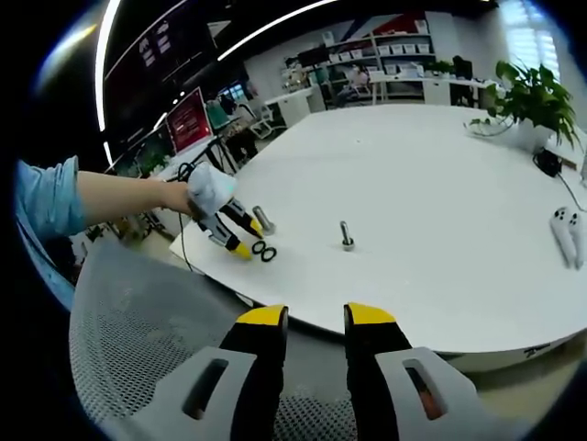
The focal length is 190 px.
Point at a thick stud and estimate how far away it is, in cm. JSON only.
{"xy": [263, 219], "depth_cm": 40.9}
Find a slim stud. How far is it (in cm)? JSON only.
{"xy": [347, 236], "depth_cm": 31.8}
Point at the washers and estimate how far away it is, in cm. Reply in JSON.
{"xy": [264, 250], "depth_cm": 39.2}
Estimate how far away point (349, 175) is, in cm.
49.7
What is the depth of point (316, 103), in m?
3.70
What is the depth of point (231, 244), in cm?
34.6
